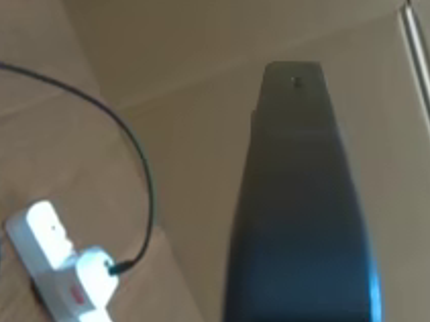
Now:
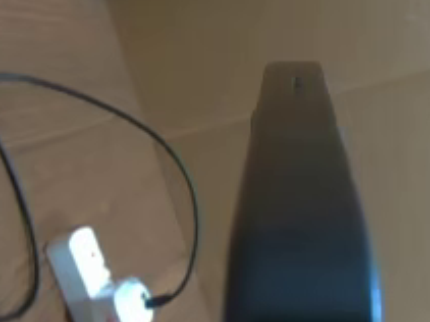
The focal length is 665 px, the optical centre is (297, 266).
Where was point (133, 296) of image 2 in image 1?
[96, 264]
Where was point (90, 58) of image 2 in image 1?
[37, 31]
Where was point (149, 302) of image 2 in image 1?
[113, 269]
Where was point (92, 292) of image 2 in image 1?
[55, 263]
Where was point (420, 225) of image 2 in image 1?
[384, 173]
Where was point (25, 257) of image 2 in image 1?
out of view
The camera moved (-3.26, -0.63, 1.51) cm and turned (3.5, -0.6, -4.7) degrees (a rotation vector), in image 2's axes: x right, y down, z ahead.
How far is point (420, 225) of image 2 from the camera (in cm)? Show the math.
In image 1: (384, 173)
Lens distortion: small
With the camera's turn undone = (384, 173) rotated by (-3.5, 0.6, 4.7) degrees = (396, 222)
Shift in x = 396 - 420 = -24 px
Pixels from centre = 396 - 297 = 99 px
Depth = (focal length · move right - pixels from centre · move ahead) / shift = (665 · (-3.26) - 99 · 1.51) / (-24) = (-2167.9 - 149.49) / (-24) = -2317.39 / (-24) = 96.6 cm
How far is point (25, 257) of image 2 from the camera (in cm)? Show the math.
In image 1: out of view, so can't triangulate
Depth ≈ 53.7 cm
